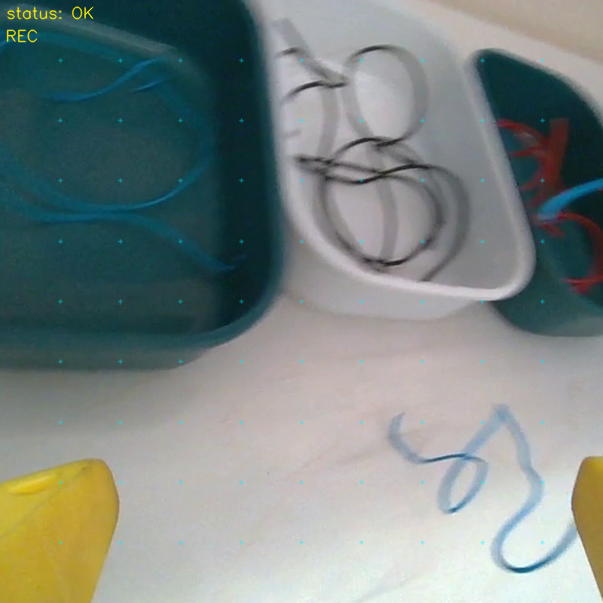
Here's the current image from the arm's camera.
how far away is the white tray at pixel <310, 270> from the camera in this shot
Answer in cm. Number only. 25.1
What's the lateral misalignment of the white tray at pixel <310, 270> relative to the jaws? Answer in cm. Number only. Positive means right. -1.6
